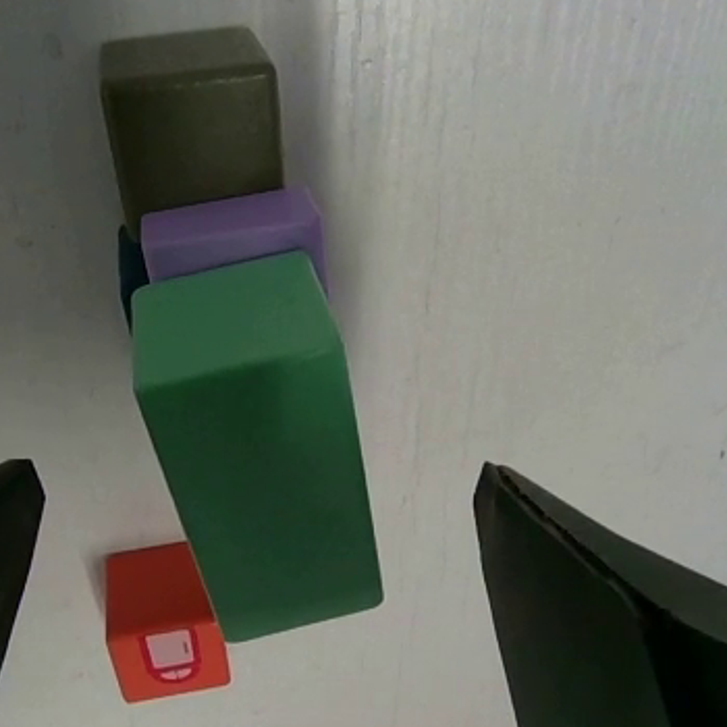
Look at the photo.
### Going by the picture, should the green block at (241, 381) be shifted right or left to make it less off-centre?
right

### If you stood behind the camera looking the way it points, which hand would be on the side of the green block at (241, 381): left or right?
left

